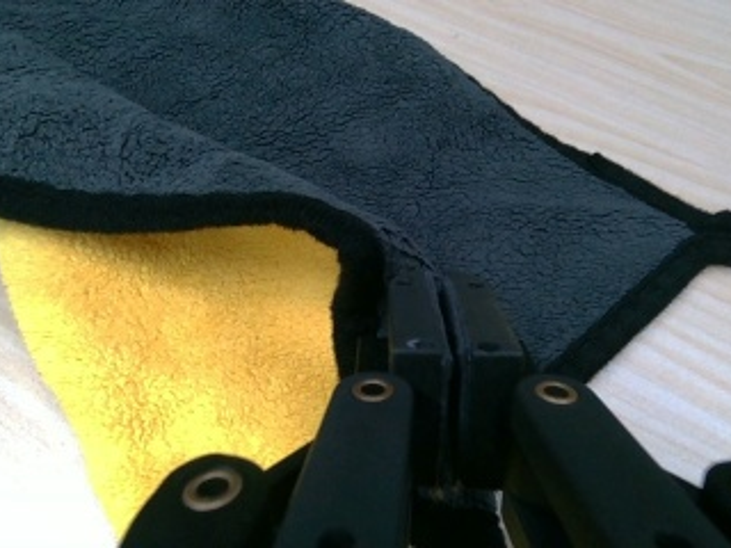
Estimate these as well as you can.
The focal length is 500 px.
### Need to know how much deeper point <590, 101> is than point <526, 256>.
Approximately 4.1cm

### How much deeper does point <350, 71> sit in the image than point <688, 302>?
Approximately 4.4cm

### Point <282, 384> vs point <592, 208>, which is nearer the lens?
Point <282, 384>

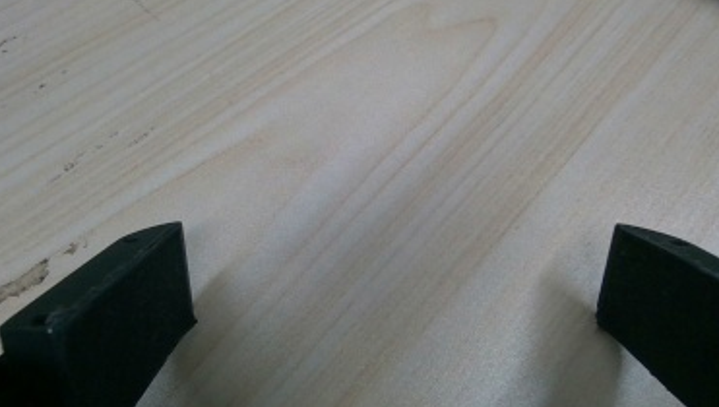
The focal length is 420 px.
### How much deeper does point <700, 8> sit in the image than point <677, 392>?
Approximately 7.7cm

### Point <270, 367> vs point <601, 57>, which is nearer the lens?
Point <270, 367>

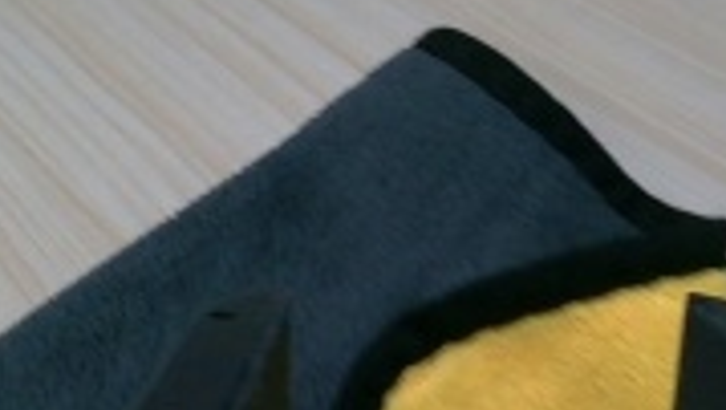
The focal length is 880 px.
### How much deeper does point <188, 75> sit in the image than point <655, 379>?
Approximately 8.7cm

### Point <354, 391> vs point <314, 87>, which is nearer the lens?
Point <354, 391>

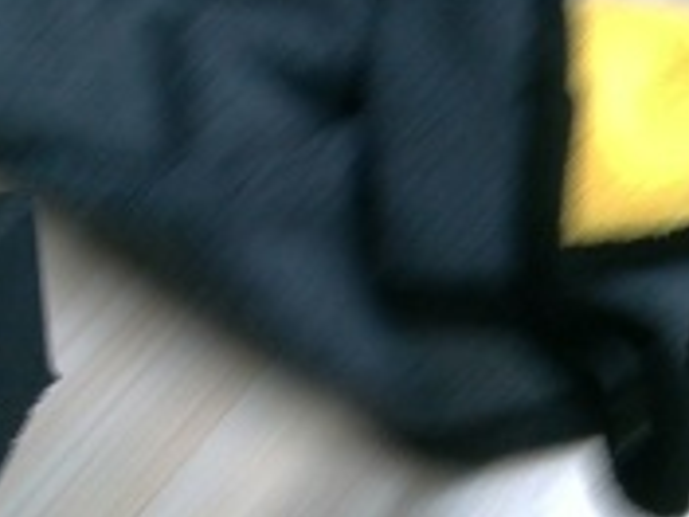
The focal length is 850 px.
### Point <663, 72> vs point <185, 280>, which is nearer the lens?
Point <185, 280>

